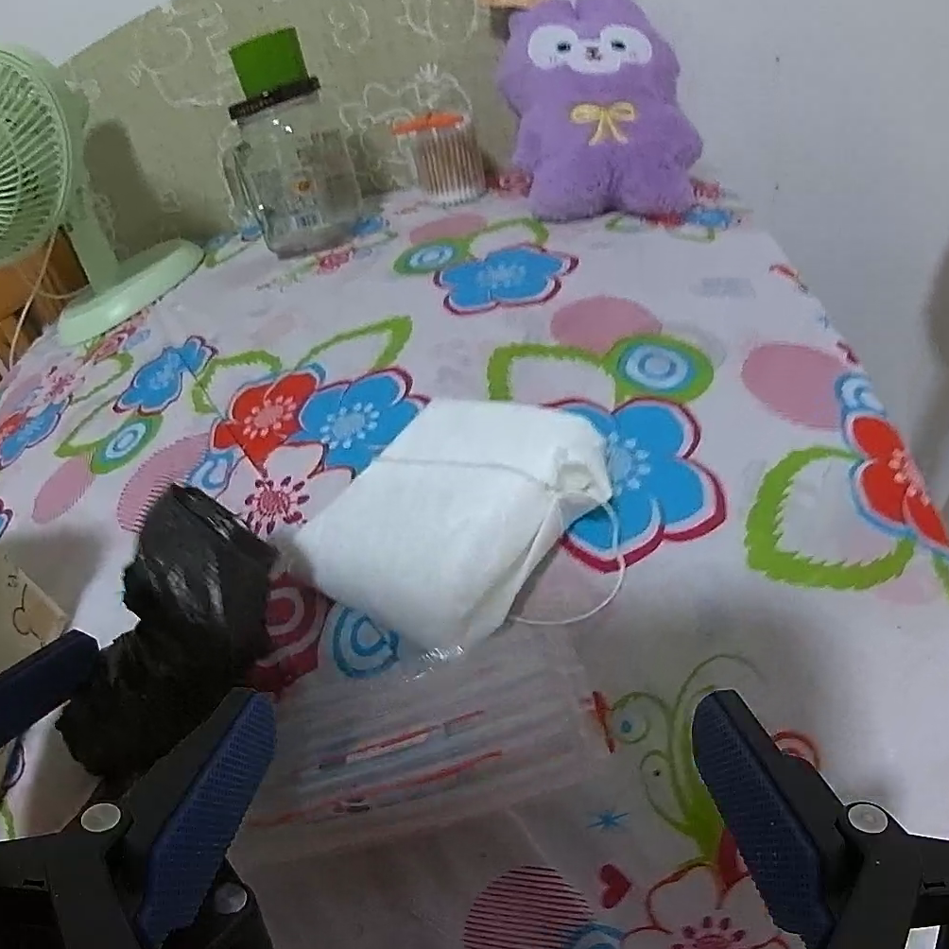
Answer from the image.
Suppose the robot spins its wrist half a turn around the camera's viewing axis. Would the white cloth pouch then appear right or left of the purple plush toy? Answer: right
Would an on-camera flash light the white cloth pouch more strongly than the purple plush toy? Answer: yes
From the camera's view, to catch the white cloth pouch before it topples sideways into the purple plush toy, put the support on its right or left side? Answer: right
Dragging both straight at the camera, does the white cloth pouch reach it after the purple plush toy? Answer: no
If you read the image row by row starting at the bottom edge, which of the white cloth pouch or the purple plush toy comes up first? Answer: the white cloth pouch
